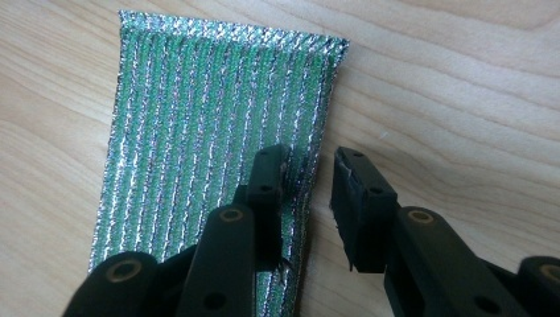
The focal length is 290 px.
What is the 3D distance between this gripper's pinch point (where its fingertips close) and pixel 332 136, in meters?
0.019

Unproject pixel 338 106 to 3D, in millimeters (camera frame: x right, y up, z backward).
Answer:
(24, 21, -117)

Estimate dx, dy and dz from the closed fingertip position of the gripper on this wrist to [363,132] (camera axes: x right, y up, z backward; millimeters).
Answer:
(25, 17, -3)

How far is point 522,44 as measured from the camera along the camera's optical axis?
0.340 feet

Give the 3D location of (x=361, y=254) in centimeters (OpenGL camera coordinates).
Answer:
(2.2, -2.6, -7.6)

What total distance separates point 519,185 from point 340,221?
7.3 cm

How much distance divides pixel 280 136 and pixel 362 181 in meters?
0.035

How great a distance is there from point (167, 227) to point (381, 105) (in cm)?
9.9

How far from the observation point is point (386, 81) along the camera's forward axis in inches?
4.45

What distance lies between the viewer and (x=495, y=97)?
0.346 ft

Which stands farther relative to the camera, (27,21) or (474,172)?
(27,21)

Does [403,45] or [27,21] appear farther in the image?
[27,21]

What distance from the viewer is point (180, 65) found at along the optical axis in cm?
12.4

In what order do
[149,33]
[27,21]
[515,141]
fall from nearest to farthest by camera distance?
[515,141] < [149,33] < [27,21]

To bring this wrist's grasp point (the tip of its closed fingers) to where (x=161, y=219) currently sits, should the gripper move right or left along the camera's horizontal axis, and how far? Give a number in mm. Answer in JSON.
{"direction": "left", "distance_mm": 58}

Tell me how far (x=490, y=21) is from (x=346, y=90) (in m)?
0.057

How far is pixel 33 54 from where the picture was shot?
5.78 inches

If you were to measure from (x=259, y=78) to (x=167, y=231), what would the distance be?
2.87 inches

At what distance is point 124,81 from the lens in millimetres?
130

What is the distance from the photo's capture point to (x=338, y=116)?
11.6 cm

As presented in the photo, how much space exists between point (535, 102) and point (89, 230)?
0.200m

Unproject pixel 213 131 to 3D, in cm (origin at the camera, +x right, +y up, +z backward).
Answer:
(-2.8, 1.2, -12.4)

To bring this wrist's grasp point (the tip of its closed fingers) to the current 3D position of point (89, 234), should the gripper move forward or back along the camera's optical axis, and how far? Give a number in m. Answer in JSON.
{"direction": "forward", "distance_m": 0.030}

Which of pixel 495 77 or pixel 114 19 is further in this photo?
pixel 114 19

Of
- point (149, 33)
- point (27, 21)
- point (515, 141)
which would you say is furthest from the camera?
point (27, 21)

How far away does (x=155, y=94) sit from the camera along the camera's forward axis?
0.128 meters

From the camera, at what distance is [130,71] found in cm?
12.9
